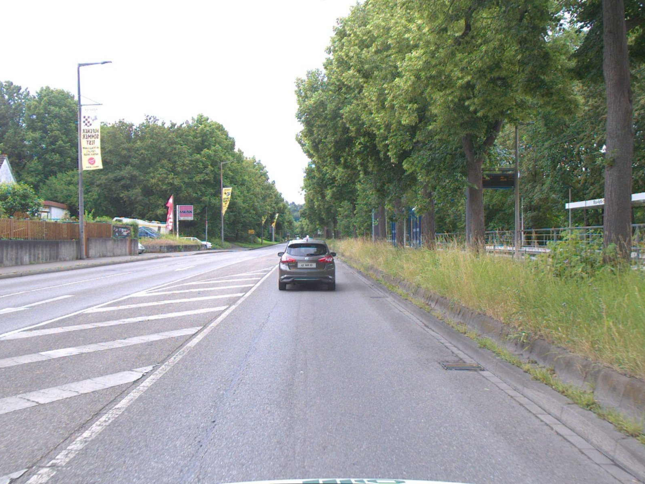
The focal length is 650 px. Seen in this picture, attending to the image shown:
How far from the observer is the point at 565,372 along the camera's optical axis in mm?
6911

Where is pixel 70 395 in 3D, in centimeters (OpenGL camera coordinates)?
(-241, -140, -624)

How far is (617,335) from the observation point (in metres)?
6.01

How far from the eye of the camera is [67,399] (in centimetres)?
598

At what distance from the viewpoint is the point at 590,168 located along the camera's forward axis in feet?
126

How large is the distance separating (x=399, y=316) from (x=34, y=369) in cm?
755

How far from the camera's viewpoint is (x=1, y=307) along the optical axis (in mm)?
14173

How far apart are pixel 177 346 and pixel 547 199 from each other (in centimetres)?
5112

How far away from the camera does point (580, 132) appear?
131 feet

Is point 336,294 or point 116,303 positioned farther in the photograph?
point 336,294

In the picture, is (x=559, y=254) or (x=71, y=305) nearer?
(x=559, y=254)

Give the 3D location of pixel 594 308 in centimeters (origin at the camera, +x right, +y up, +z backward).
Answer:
(281, -66, -675)

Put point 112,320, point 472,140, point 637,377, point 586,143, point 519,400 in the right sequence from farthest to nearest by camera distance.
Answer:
point 586,143
point 472,140
point 112,320
point 519,400
point 637,377

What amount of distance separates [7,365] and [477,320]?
6928 millimetres

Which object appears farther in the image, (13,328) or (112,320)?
(112,320)

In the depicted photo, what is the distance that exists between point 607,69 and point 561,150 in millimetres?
33937

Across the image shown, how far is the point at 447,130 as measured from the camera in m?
15.3

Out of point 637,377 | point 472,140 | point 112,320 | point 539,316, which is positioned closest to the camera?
point 637,377

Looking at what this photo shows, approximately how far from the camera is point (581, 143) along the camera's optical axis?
37681mm

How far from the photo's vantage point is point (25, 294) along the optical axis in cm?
1760

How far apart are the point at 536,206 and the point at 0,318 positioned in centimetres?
5635

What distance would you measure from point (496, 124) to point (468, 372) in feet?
39.8

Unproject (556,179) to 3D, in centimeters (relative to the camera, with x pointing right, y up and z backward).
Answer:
(1640, 418, -4567)
